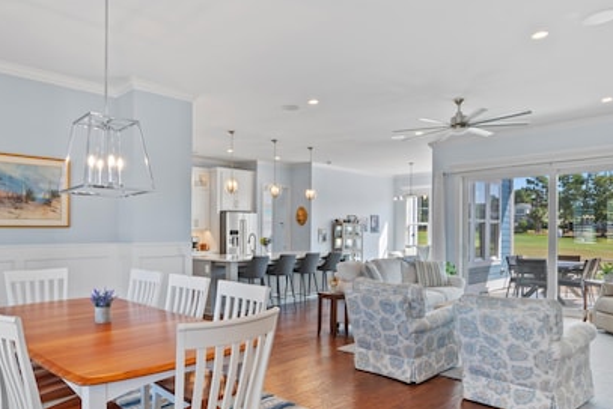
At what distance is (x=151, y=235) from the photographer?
4.67 metres

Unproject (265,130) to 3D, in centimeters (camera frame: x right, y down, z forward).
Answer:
(-67, -113, 695)

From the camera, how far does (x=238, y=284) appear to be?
265cm

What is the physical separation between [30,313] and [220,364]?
6.00ft

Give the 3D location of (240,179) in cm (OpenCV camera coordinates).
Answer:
(-146, -51, 944)

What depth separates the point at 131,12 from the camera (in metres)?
3.17

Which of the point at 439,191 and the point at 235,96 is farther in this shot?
the point at 439,191

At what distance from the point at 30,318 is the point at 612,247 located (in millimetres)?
7215

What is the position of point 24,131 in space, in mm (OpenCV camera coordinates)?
(-2763, -712, 4118)

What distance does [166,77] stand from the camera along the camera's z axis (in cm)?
447

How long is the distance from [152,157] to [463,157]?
532 cm

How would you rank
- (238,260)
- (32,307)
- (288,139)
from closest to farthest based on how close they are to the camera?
1. (32,307)
2. (238,260)
3. (288,139)

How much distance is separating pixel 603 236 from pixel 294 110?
4.72 metres

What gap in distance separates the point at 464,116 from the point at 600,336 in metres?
3.08

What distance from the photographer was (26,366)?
1.42 m

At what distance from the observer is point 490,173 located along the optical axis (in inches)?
299

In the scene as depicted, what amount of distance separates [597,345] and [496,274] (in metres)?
2.75

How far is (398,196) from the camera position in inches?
500

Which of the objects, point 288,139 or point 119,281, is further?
point 288,139

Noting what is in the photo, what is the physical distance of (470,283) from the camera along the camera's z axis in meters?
7.85

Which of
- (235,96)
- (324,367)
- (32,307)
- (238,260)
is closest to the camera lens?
(32,307)

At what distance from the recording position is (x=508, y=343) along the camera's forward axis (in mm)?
3116

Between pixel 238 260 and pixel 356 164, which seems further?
pixel 356 164
